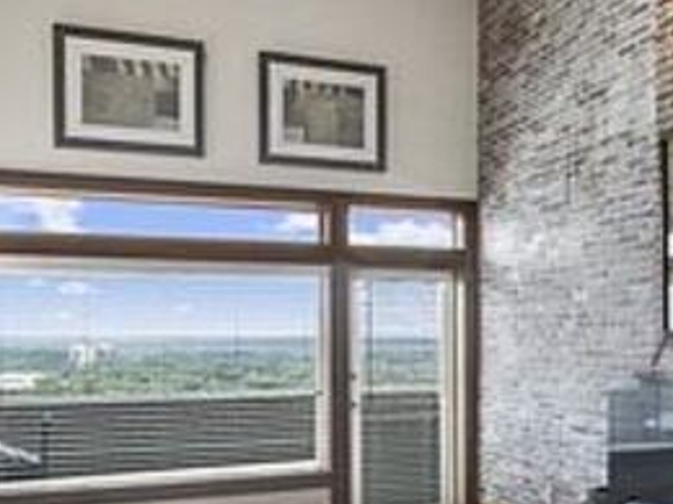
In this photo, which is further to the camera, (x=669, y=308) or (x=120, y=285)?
(x=120, y=285)

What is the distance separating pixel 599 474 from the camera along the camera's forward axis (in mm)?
4910

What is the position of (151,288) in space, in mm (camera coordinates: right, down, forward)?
(-1166, 243, 5926)

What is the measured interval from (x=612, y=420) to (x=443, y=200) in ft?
8.64

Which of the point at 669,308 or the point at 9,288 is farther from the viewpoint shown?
the point at 9,288

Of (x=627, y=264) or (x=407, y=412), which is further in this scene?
(x=407, y=412)

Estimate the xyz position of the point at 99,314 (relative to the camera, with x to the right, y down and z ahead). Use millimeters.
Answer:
(-1464, 401, 5830)

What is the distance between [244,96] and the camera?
19.9ft

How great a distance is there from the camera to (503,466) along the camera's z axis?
19.6ft

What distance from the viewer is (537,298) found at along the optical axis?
5.66 metres

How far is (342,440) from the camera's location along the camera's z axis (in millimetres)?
6112

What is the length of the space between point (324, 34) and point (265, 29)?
41 cm

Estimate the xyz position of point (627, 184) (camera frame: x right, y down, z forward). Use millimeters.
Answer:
(1588, -367, 4763)

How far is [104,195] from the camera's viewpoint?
5.78 m

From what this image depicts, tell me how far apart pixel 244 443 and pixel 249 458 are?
0.11 metres

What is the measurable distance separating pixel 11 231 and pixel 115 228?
584mm

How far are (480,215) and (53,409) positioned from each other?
10.3ft

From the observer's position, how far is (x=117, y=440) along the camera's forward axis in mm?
5788

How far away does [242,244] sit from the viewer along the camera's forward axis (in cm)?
604

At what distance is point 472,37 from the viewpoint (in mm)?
6574

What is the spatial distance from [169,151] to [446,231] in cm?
201
